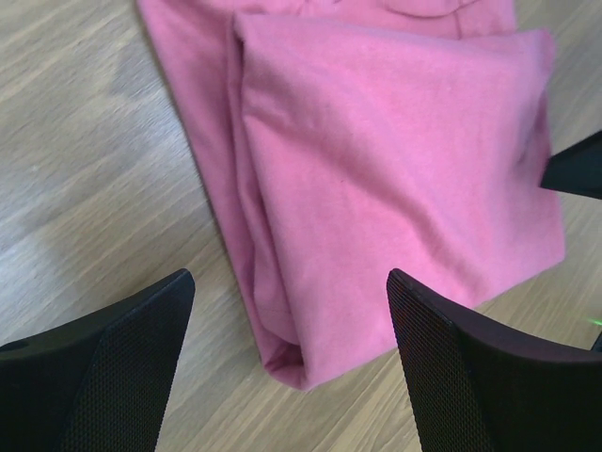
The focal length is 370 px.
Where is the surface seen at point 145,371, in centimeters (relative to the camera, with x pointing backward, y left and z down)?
(-10.5, 4.6, 4.1)

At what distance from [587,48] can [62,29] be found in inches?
17.46

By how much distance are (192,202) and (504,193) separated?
0.722ft

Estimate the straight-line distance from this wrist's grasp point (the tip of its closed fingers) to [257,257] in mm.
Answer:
44

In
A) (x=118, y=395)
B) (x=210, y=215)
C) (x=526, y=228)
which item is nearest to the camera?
(x=118, y=395)

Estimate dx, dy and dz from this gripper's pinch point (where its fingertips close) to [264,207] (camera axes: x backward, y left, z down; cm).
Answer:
(-3.1, 1.2, -3.0)

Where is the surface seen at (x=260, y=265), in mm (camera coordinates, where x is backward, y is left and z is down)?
(-189, 22, 18)

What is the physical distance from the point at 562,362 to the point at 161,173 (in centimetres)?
17.5

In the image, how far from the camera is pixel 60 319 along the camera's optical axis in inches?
6.54

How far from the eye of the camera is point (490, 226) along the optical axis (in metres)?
0.26

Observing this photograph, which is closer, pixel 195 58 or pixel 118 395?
pixel 118 395

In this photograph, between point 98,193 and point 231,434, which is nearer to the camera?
point 98,193

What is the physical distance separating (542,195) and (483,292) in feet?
0.35

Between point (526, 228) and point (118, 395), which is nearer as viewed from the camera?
point (118, 395)

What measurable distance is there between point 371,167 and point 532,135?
179mm

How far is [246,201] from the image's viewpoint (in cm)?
18.2

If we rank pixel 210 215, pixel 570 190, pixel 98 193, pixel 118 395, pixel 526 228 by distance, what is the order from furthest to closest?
pixel 526 228
pixel 570 190
pixel 210 215
pixel 98 193
pixel 118 395

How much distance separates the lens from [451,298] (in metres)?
0.24

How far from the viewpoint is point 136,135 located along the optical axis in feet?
0.57

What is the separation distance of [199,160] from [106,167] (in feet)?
0.14

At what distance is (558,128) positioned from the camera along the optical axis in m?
0.35

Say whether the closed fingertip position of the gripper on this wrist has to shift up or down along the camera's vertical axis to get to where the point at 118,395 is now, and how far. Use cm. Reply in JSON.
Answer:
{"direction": "down", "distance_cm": 2.2}

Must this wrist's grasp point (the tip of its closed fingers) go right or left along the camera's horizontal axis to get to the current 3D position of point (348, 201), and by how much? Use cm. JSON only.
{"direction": "right", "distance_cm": 3.0}

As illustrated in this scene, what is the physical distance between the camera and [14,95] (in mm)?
152

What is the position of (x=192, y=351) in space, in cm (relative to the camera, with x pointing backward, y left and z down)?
(-19.6, 5.9, 6.5)

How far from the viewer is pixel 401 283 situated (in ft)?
0.43

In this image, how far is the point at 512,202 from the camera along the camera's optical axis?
0.904ft
